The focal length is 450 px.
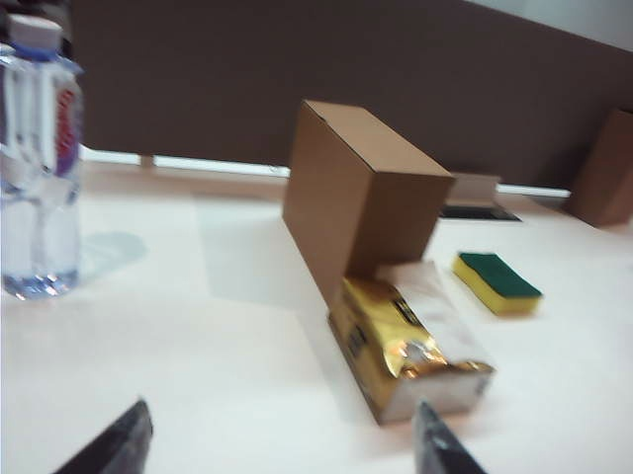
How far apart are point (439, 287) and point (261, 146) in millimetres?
412

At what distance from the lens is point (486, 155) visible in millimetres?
937

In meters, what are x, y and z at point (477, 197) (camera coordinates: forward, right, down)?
(0.944, 0.319, -0.087)

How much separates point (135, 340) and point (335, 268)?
20.3 cm

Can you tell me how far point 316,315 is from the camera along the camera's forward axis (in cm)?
47.8

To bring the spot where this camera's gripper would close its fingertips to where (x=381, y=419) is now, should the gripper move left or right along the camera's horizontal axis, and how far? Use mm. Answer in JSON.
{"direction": "right", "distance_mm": 55}

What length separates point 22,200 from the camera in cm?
36.0

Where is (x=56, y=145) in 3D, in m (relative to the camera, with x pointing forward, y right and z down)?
(0.348, -0.207, -0.072)

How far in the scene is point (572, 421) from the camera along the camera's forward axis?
16.92 inches

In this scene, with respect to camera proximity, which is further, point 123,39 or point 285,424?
point 123,39

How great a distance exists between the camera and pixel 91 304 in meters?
0.416

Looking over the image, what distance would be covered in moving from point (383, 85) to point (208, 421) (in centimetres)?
61.2

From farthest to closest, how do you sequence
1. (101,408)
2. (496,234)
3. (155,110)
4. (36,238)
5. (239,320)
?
(496,234), (155,110), (239,320), (36,238), (101,408)

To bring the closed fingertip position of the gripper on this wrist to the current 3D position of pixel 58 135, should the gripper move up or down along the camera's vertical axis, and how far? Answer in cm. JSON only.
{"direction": "up", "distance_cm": 11.6}

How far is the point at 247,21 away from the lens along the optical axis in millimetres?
634

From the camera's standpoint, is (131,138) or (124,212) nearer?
(124,212)

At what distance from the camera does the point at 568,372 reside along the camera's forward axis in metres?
0.496

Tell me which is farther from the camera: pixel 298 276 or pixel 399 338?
pixel 298 276

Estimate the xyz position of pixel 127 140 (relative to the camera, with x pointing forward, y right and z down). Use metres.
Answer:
(0.671, -0.295, -0.146)

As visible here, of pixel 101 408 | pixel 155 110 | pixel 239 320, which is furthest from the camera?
pixel 155 110

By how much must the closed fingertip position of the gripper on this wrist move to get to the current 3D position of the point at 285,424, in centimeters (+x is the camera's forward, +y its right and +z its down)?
(25.6, -2.2, 10.7)

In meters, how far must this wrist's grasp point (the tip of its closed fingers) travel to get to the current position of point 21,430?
0.295

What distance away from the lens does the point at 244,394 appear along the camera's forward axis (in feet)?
1.203

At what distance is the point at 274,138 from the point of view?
75.0 centimetres

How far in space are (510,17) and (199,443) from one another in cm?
81.1

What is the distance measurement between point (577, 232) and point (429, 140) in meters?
0.356

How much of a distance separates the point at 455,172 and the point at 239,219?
0.492m
